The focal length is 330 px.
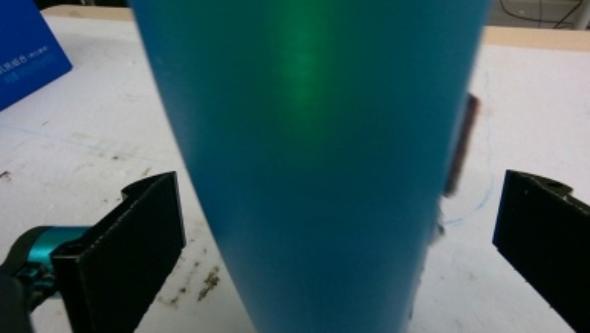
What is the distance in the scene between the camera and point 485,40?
322 mm

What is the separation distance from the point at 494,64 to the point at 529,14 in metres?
1.935

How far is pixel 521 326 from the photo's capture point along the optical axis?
12.6cm

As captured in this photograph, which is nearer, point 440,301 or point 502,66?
point 440,301

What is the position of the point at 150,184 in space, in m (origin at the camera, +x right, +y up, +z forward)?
(-0.038, -0.005, 0.088)

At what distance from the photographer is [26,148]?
0.247m

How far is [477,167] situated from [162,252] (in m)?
0.170

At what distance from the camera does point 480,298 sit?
0.442 feet

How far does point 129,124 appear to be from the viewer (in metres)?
0.255

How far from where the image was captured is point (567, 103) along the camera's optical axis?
0.215 m

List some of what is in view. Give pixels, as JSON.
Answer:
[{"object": "bottle", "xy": [315, 150]}]

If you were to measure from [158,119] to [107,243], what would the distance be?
20.7 centimetres

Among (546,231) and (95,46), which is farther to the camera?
(95,46)

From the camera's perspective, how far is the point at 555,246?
7.3 centimetres

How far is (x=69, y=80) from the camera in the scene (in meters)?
0.320

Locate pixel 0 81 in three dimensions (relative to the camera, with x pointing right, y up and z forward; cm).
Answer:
(-25.0, 7.2, 28.5)

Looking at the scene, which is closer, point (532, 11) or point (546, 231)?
point (546, 231)

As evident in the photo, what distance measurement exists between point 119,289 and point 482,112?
228mm
